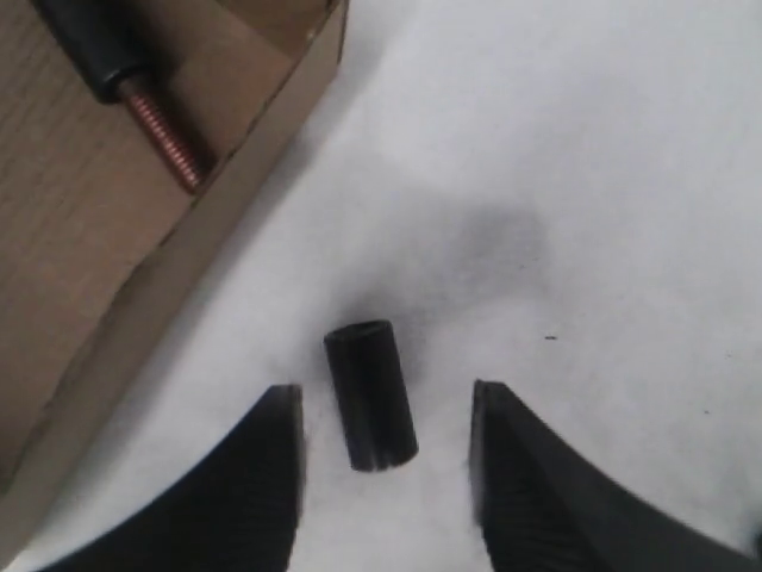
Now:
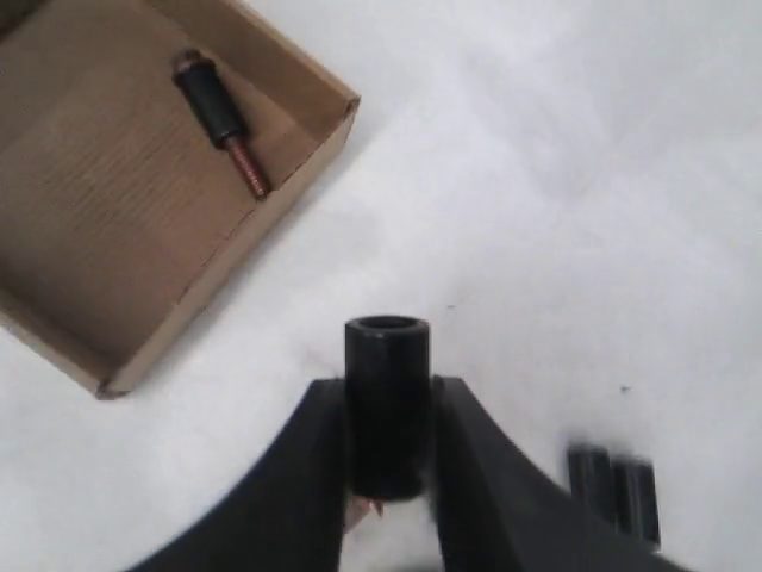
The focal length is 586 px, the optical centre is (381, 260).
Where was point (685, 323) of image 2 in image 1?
out of view
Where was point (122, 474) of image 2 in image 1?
out of view
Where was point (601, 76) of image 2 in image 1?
out of view
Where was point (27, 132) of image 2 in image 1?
out of view
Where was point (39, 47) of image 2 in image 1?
out of view
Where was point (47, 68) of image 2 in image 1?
out of view
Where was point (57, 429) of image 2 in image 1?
out of view
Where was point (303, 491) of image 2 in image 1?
on the gripper
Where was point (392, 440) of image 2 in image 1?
moved
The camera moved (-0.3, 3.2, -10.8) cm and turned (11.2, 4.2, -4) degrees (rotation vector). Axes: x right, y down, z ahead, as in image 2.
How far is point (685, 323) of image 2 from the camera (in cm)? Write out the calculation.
In image 1: out of view, so can't triangulate
Depth ~ 28.7 cm
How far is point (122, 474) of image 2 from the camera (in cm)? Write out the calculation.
In image 1: out of view, so can't triangulate
Depth ~ 22.7 cm
